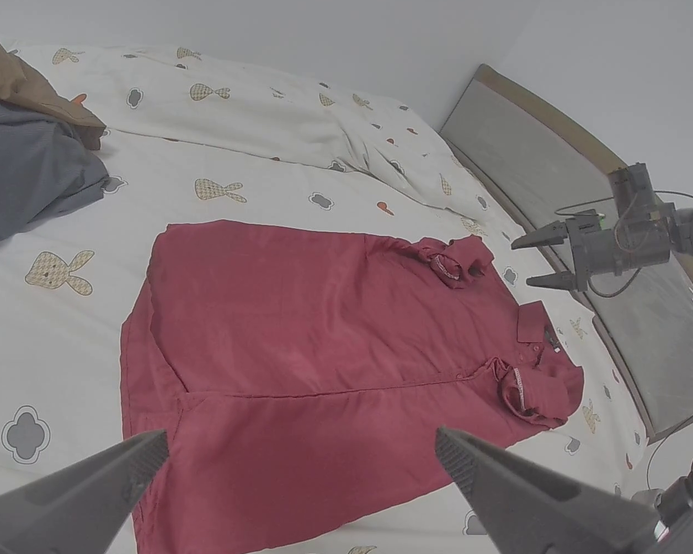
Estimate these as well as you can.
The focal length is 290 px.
- Find which of the point at (114, 358) and the point at (379, 146) lies farther from the camera.
- I'd go with the point at (379, 146).
- How far away from the viewer does the point at (375, 100) sit?
- 1001 mm.
- Next, the distance between the point at (522, 134) and the point at (449, 220).
- Around 662 mm, point to point.
- How far from the camera would you say the point at (449, 220) is?
- Roughly 690 mm.
- How far does the point at (475, 131) lie from the point of view of this shot?
- Estimated at 1172 mm.
- Tell me the distance between the point at (379, 146) and the point at (513, 194).
- Around 721 mm.
- How much distance lies between the point at (475, 131) and the point at (114, 358), point to point?
- It's about 1442 mm.
